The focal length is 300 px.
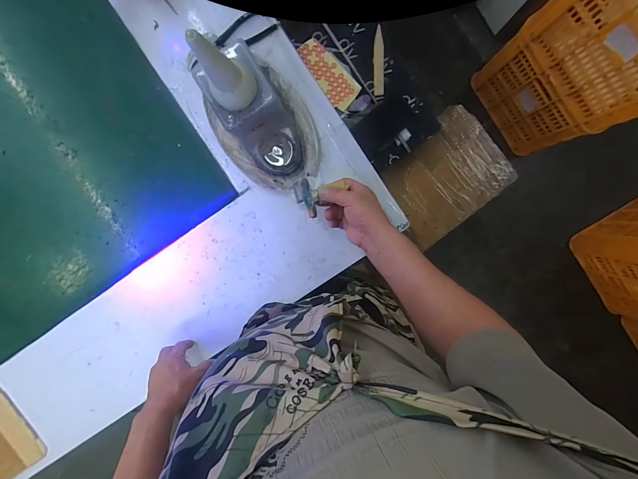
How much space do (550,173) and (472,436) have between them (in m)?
1.508

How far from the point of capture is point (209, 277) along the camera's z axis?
624 mm

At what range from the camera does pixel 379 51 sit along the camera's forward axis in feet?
2.230

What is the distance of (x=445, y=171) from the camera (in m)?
0.766

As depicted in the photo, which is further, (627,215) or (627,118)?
(627,215)

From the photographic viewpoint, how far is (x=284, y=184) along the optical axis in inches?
22.91

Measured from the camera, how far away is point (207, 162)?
0.678m

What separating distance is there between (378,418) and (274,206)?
46.5 centimetres

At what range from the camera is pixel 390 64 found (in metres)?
0.683

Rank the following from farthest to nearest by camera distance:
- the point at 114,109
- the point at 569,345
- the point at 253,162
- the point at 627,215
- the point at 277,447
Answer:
the point at 569,345 → the point at 627,215 → the point at 114,109 → the point at 253,162 → the point at 277,447

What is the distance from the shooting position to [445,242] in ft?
4.583

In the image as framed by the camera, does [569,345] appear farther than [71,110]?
Yes

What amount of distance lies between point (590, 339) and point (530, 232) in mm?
701

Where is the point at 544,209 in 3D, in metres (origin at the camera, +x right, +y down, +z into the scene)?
(0.998, -0.131, 1.314)

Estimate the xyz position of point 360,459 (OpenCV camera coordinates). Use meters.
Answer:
(0.024, 0.128, 0.173)

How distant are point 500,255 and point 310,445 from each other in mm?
1420

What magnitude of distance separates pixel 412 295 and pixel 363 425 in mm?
249

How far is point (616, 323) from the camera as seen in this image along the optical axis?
1.416 metres

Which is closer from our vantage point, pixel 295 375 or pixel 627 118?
pixel 295 375

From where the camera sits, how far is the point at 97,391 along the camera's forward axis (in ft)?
2.205

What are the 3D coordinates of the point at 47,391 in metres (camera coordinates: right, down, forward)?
(-0.630, 0.352, 0.690)

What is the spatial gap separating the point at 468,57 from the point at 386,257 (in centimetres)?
134.3

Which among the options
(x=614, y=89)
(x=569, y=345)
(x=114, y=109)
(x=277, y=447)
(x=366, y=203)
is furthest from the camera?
(x=569, y=345)
